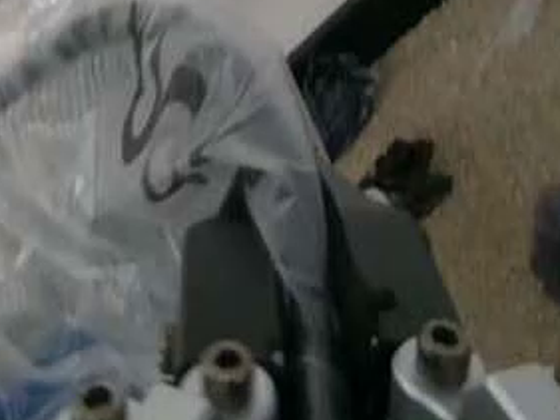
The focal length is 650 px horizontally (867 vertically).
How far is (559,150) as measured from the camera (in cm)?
41.0

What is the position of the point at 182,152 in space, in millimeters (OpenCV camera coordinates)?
(-21, -9, 139)

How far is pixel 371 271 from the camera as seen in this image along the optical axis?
0.106 metres

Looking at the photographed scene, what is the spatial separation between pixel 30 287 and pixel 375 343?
123 mm

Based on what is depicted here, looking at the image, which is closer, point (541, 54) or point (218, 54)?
point (218, 54)

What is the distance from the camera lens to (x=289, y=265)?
11.3cm

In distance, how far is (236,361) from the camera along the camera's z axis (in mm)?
91

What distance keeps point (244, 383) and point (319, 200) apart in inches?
1.53

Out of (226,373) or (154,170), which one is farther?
(154,170)

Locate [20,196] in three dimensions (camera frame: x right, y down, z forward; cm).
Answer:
(-7.6, -0.3, 18.3)

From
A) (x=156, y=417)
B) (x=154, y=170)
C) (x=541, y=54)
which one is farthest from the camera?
(x=541, y=54)

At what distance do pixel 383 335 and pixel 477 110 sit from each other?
385 millimetres

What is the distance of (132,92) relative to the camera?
152 mm

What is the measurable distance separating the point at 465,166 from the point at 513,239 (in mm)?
57

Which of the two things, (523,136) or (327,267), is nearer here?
(327,267)

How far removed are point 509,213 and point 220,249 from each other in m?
0.333

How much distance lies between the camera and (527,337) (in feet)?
1.215

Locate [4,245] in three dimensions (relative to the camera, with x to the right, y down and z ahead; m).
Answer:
(-0.082, 0.008, 0.187)

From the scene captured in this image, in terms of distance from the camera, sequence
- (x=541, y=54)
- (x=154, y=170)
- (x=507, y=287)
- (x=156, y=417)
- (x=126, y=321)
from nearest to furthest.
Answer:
(x=156, y=417) → (x=154, y=170) → (x=126, y=321) → (x=507, y=287) → (x=541, y=54)

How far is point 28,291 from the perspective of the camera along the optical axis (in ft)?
0.607

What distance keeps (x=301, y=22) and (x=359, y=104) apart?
6.5cm

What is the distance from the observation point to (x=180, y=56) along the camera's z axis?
0.136m

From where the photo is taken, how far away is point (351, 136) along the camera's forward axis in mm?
510
